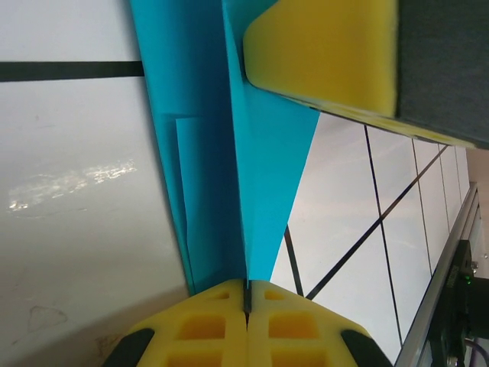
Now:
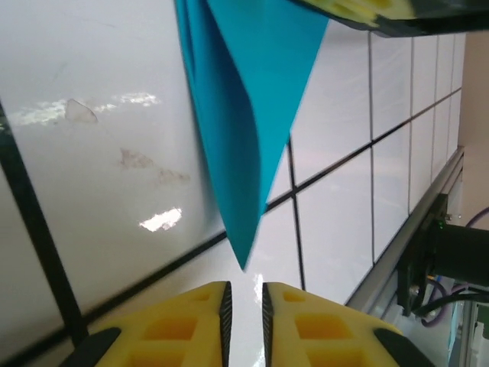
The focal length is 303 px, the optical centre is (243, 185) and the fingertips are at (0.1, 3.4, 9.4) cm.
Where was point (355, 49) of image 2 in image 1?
[350, 128]
